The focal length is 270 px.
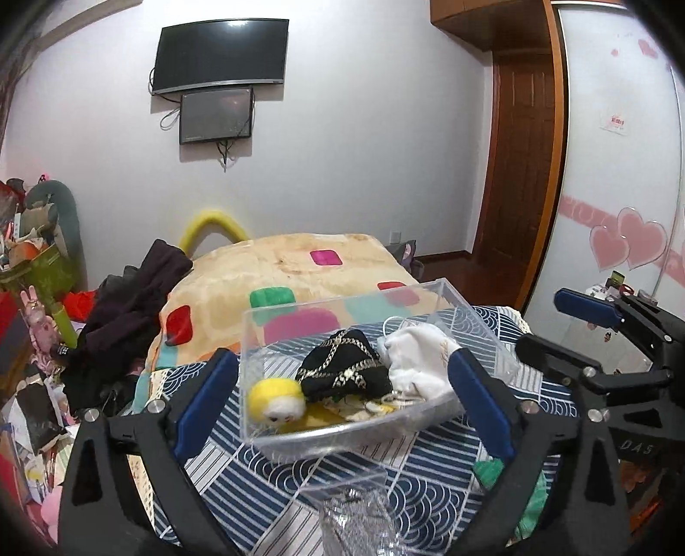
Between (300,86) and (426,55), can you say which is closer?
(300,86)

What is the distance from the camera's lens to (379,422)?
0.589 ft

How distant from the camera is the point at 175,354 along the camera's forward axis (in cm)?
46.8

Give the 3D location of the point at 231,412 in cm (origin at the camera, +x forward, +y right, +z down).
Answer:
(24.5, -12.2, 14.7)

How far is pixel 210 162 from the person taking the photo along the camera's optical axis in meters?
1.23

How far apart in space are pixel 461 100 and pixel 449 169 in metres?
0.62

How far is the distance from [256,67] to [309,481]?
159.1 cm

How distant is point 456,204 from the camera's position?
2.06m

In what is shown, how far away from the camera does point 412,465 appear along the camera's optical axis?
20.4cm

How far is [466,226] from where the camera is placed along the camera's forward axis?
7.357ft

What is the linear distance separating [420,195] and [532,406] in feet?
6.58

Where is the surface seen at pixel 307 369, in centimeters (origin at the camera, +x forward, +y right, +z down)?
(23.6, -3.3, 8.5)

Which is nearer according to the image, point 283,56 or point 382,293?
point 382,293

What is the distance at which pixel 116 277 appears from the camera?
732 mm

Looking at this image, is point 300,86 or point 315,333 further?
point 300,86

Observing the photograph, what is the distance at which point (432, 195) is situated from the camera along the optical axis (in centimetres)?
192.5

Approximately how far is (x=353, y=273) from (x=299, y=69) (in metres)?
1.28

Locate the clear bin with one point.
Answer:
(482, 326)
